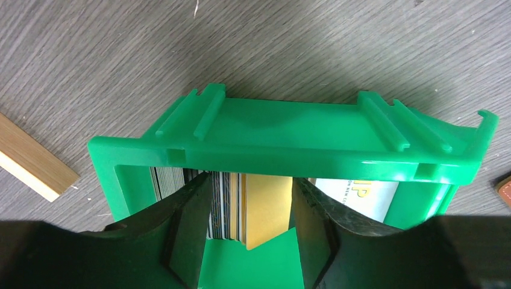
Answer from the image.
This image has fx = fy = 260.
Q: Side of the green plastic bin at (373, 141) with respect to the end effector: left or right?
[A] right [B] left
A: A
